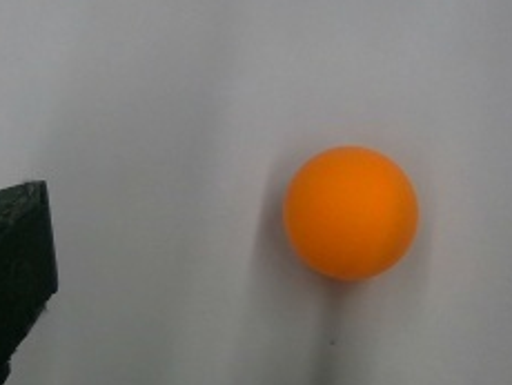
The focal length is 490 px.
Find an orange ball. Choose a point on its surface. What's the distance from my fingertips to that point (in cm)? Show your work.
Where the fingertips would meet: at (288, 199), depth ≈ 11.4 cm
Orange ball: at (350, 203), depth ≈ 13.6 cm
Ahead = object depth - fingertip depth = 13.6 - 11.4 = 2.2 cm
Right of the fingertips ≈ 2.0 cm
Down from the fingertips ≈ 0.3 cm
Total distance = sqrt(ahead^2 + right^2 + down^2) = sqrt(2.2^2 + 2.0^2 + 0.3^2) = 3.0 cm
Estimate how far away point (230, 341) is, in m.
0.167
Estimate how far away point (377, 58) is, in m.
0.189
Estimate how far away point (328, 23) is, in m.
0.196
